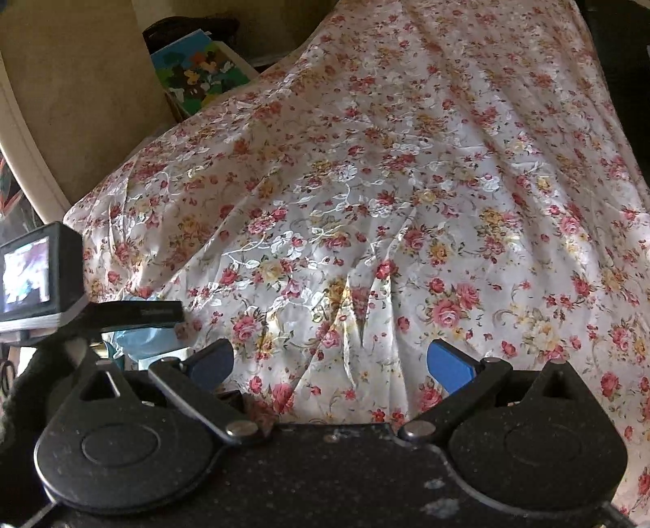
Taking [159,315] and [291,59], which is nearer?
[159,315]

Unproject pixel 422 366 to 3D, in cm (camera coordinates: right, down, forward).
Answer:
(7.6, 8.6, 24.4)

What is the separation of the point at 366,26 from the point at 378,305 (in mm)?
681

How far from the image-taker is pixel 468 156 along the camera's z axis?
0.394 m

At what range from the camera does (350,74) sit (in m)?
0.533

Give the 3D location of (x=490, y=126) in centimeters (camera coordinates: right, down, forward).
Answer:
(25.8, -23.2, 41.2)

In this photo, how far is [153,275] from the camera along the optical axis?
35.7 centimetres

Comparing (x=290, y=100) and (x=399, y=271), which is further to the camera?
(x=290, y=100)

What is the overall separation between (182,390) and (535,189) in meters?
0.423

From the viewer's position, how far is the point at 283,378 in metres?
0.268

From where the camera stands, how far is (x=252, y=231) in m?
0.383

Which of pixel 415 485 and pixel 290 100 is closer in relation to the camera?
pixel 415 485

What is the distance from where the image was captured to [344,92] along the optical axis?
51.7cm

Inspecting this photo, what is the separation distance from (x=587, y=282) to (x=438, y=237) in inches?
7.19

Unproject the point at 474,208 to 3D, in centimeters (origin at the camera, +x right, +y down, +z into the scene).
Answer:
(17.0, -7.1, 33.5)

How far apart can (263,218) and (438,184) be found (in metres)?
0.237

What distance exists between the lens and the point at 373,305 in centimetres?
28.6

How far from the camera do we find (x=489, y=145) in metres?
0.392

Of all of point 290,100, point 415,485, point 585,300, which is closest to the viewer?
point 415,485

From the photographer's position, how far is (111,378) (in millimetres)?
65

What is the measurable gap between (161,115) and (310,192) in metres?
0.487

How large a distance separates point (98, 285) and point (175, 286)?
172 millimetres

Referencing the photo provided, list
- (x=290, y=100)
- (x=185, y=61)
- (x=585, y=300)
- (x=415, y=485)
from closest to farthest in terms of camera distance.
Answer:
(x=415, y=485) → (x=585, y=300) → (x=290, y=100) → (x=185, y=61)
